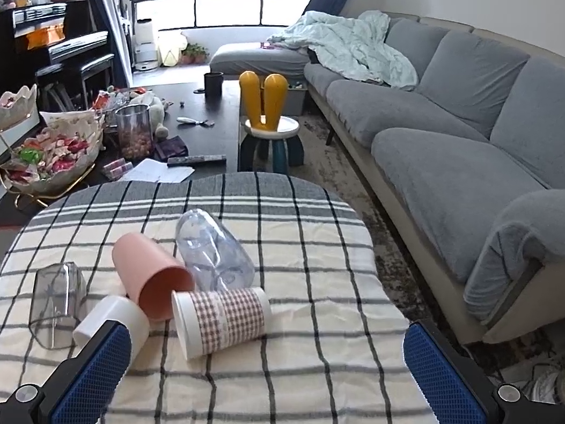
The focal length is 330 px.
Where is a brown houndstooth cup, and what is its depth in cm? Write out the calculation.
Pixel: (215, 320)
Opposite edges: (217, 291), (230, 346)
Apparent size = √((230 − 217)² + (346 − 291)²) = 57 px
True size ≈ 5.7 cm
Distance from the camera = focal length × true size ÷ apparent size = 330 × 5.7 ÷ 57 = 33.0 cm
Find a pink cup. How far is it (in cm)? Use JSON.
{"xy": [150, 275], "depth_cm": 32.5}
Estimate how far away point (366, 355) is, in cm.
33.2
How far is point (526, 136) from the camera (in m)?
0.970
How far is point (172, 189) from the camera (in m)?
0.580
